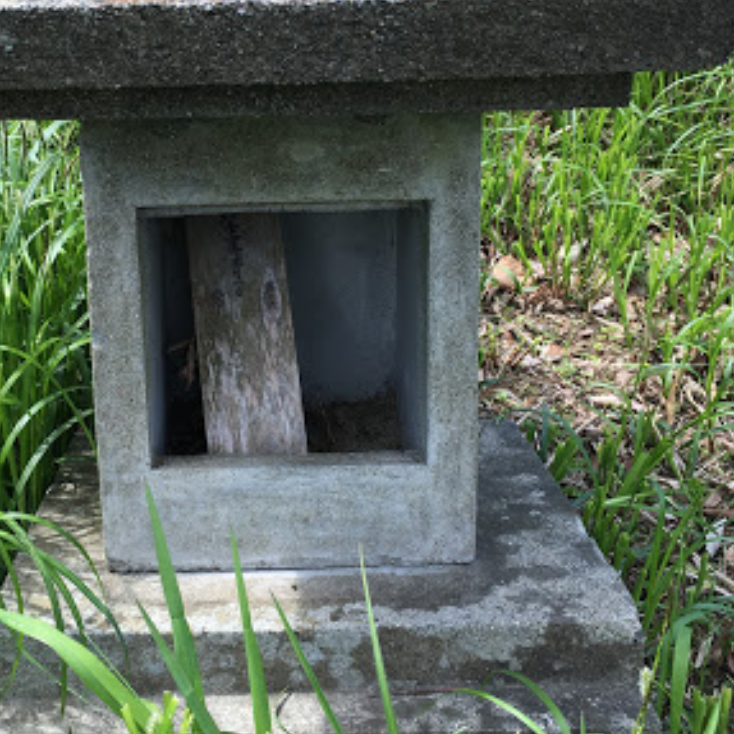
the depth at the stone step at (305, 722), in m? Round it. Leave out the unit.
1.4
